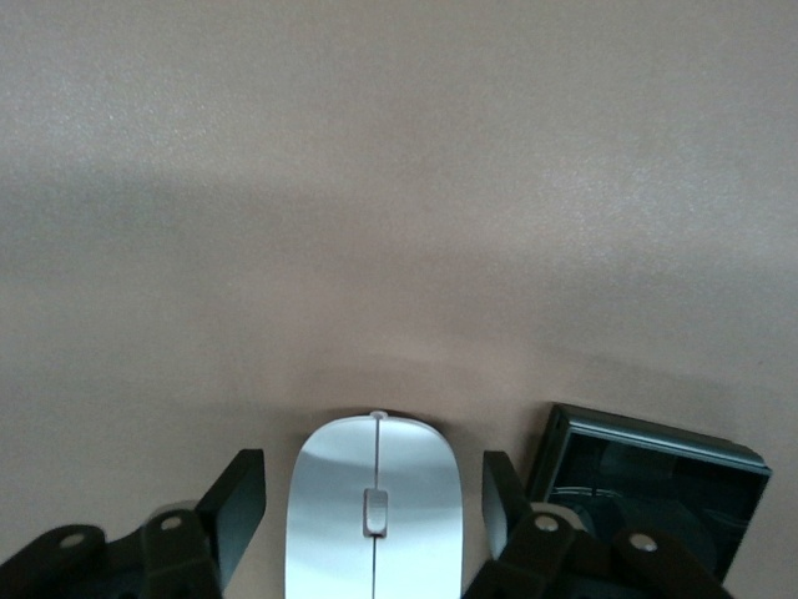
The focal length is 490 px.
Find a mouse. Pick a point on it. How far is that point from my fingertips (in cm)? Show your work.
Where the fingertips would meet: pixel (372, 487), depth ≈ 16.4 cm
Mouse: pixel (375, 493), depth ≈ 15.2 cm
Forward = object depth − fingertip depth = 15.2 − 16.4 = -1.2 cm
Right of the fingertips ≈ 0.2 cm
Down from the fingertips ≈ -0.3 cm
Distance = √(forward² + right² + down²) = √((-1.2)² + 0.2² + (-0.3)²) = 1.3 cm
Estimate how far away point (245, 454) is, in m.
0.152
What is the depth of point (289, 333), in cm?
15.9
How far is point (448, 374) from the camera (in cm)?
16.3
